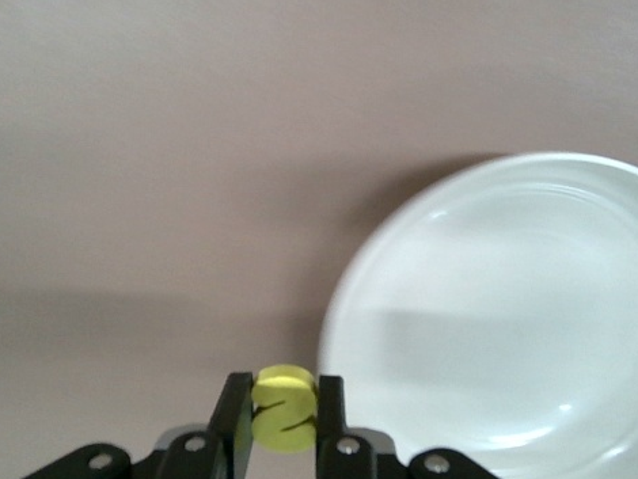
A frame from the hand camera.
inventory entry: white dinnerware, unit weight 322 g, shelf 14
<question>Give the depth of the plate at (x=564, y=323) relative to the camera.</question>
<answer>0.261 m</answer>
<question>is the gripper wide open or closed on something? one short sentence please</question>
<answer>it's closed on a small yellow object.</answer>
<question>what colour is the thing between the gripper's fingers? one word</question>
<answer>yellow</answer>
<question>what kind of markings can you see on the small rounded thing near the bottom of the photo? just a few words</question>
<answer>short dark lines</answer>
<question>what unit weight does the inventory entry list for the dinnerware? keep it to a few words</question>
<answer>322 g</answer>
